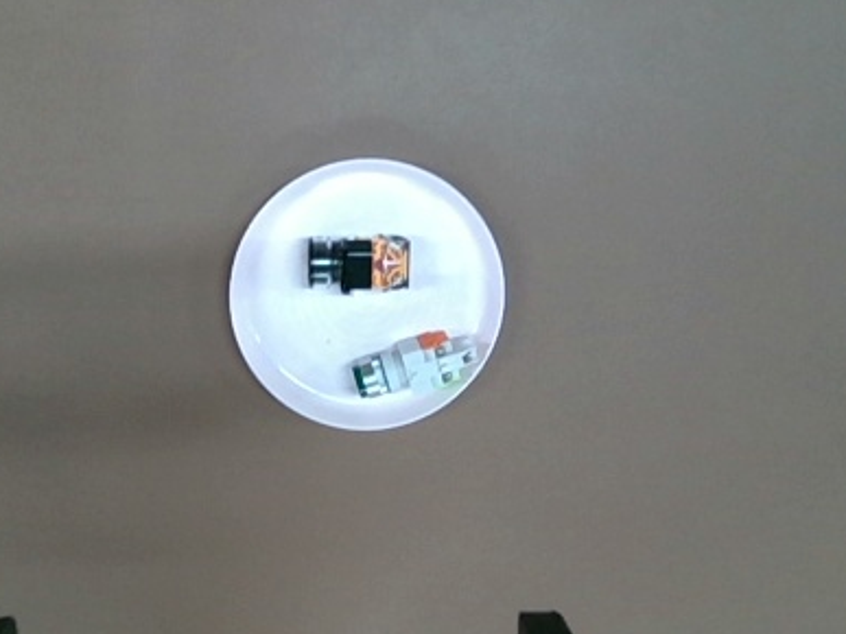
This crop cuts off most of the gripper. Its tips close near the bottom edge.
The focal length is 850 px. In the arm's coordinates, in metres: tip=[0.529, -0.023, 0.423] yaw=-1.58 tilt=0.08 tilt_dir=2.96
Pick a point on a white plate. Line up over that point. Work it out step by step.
White plate: at (302, 335)
Where the gripper would land: (310, 289)
Gap right in the image ≈ -0.006 m
Gap up in the image ≈ -0.032 m
Image right, in the arm's axes = (cos(yaw), sin(yaw)) = (cos(-1.58), sin(-1.58)) = (-0.009, -1.000)
Image up, in the arm's axes = (-sin(yaw), cos(yaw)) = (1.000, -0.009)
Move = gap right × image right + gap up × image up = -0.006 × (-0.009, -1.000) + (-0.032) × (1.000, -0.009) = (-0.032, 0.006) m
Target = tip + move = (0.529, -0.023) + (-0.032, 0.006) = (0.497, -0.017) m
Length of the move = √((-0.032)² + 0.006²) = 0.033 m
Lined up to begin with (within 0.02 m)? 0.033 ≥ 0.02, so no
